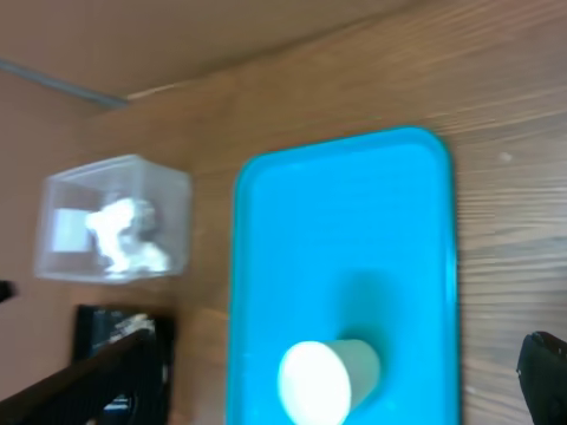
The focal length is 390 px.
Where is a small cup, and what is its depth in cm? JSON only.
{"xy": [328, 372], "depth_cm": 33.4}
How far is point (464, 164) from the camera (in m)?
0.375
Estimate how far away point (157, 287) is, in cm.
64.4
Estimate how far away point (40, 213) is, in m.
0.812
